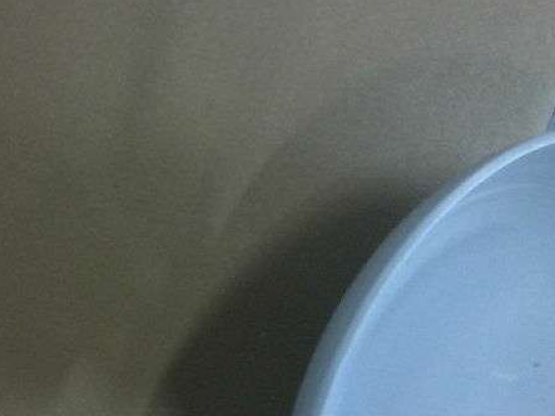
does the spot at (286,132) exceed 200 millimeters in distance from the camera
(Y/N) N.
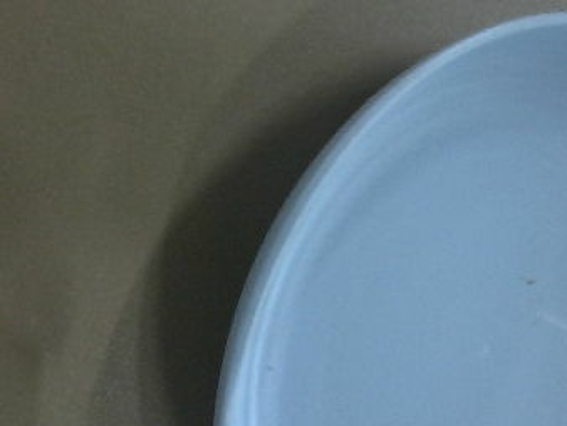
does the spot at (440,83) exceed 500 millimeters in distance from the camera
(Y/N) N.
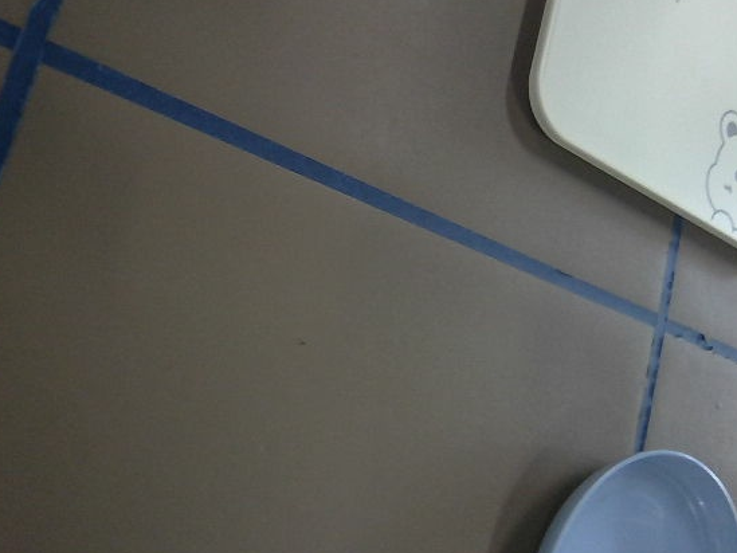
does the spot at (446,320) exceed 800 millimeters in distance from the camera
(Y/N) N.
